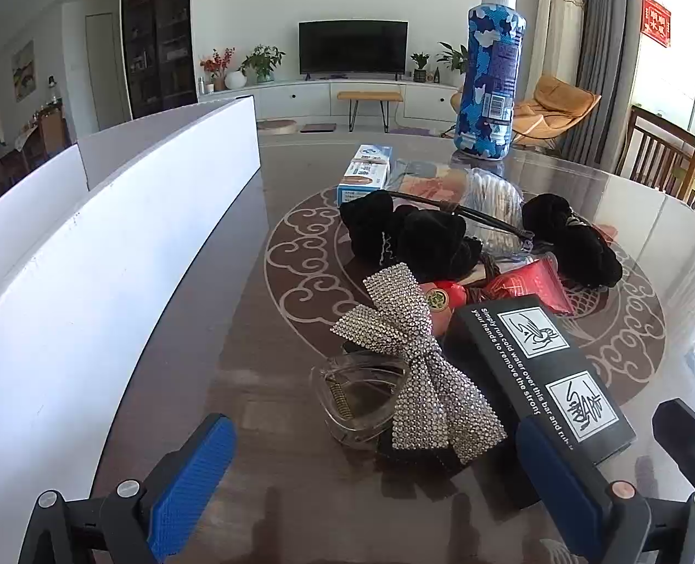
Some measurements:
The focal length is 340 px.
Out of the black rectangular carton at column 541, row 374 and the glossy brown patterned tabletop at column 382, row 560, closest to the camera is the glossy brown patterned tabletop.
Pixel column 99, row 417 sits 13.5 cm from the camera.
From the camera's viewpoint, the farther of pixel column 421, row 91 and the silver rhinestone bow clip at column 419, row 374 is pixel column 421, row 91.
